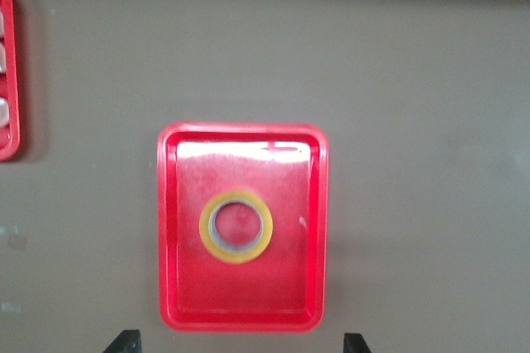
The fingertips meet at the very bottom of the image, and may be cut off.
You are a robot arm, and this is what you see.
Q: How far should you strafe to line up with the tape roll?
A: left 1.6 inches
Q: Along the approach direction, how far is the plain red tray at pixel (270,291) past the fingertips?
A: around 16.2 inches
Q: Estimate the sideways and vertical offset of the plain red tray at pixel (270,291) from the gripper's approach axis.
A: right 0.7 inches / down 4.7 inches
